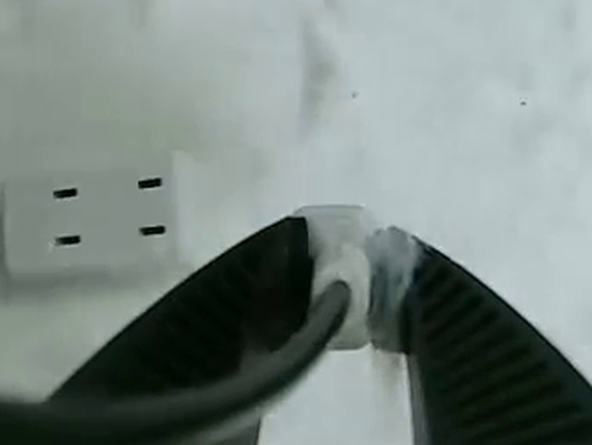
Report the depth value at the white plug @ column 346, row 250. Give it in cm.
Somewhere near 12.9 centimetres.
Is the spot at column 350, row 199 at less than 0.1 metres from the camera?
no
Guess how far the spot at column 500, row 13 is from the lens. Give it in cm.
Maybe 21.8 centimetres.
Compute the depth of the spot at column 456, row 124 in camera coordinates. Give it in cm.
About 21.8 centimetres.
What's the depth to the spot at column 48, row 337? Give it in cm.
23.0 centimetres or so.
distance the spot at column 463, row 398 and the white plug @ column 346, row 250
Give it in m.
~0.037 metres
